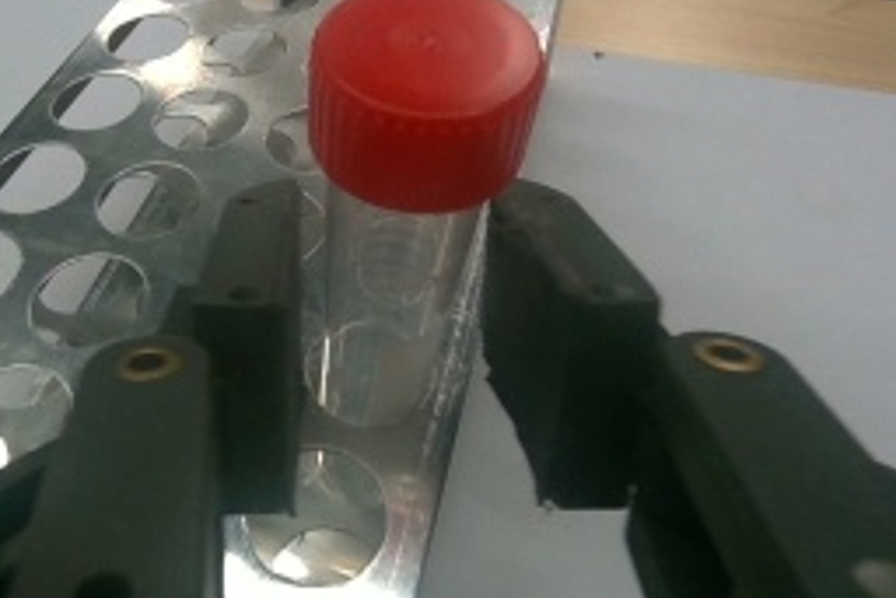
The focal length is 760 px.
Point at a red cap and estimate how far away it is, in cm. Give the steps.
Pixel: (425, 61)
Edges: (309, 96), (537, 96)
Span in pixels = 537 - 309 = 228 px
Real span ≈ 1.9 cm
Distance = focal length * real span / span in pixels = 760 * 1.9 / 228 = 6.3 cm
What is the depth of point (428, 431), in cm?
9.6
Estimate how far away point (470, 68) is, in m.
0.06
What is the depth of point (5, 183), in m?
0.15
